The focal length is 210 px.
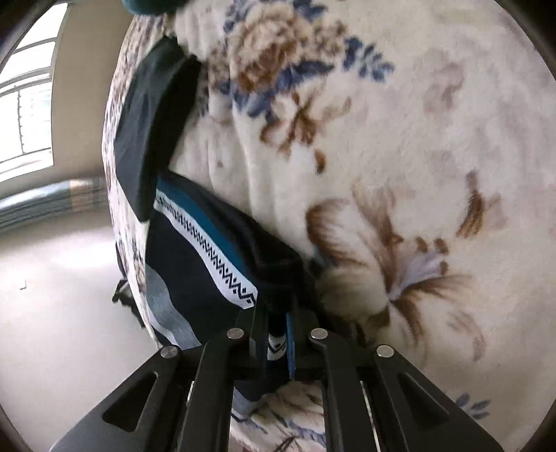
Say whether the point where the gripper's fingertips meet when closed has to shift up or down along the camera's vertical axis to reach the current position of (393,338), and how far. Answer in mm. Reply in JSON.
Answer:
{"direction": "down", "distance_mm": 36}

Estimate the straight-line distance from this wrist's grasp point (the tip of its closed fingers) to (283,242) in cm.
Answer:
5.8

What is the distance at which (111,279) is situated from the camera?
1.673 metres

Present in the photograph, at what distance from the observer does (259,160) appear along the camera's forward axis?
180 mm

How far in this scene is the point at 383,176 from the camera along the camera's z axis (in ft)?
0.380

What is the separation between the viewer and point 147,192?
12.76 inches

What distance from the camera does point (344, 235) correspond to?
0.467 feet

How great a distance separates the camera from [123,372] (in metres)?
1.210

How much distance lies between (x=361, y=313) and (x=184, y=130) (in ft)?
1.008

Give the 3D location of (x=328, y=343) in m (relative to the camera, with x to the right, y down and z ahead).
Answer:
(0.019, 0.040, 0.073)

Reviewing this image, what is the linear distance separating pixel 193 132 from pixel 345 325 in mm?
279

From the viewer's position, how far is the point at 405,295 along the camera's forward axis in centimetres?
11.8

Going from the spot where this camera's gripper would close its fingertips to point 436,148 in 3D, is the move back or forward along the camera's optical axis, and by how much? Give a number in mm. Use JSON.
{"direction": "back", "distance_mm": 40}

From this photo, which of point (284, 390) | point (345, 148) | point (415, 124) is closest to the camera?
point (415, 124)

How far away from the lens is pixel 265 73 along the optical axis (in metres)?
0.154

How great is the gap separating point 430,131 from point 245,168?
0.522ft

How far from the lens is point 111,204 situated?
827mm

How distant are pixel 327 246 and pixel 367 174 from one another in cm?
5.9

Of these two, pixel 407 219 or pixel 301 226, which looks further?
pixel 301 226

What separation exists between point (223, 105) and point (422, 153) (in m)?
0.198

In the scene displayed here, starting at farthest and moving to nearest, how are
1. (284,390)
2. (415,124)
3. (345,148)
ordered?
1. (284,390)
2. (345,148)
3. (415,124)

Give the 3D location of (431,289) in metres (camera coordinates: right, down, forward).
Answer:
(0.096, 0.032, 0.105)

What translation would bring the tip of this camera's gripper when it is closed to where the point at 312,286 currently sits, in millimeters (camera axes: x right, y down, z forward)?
(27, 2, 38)

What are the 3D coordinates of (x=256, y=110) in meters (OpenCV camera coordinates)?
(-0.018, -0.116, 0.170)

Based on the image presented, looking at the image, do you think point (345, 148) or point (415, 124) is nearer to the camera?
point (415, 124)

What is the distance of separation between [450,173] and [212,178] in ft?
0.748
